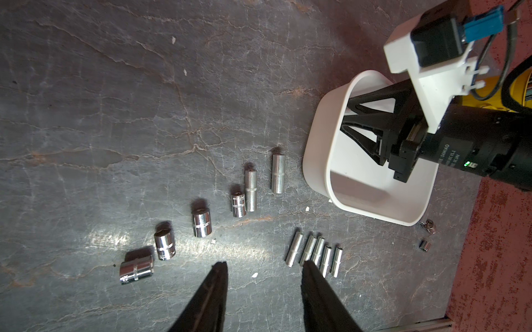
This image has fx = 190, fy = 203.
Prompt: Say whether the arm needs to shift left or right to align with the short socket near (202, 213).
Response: left

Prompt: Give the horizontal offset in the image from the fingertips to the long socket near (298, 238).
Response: 5.1 centimeters right

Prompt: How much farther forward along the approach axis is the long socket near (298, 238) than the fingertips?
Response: 13.8 centimeters

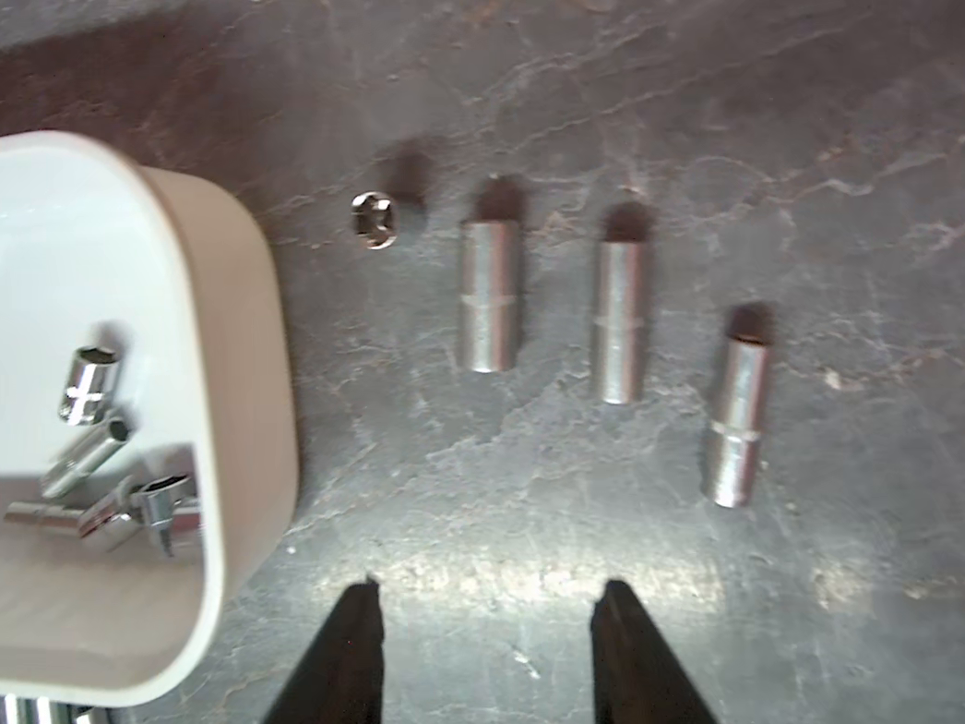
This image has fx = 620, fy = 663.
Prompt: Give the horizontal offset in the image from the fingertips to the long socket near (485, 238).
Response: 0.1 centimeters right

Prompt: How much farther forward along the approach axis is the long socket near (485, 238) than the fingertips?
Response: 11.9 centimeters

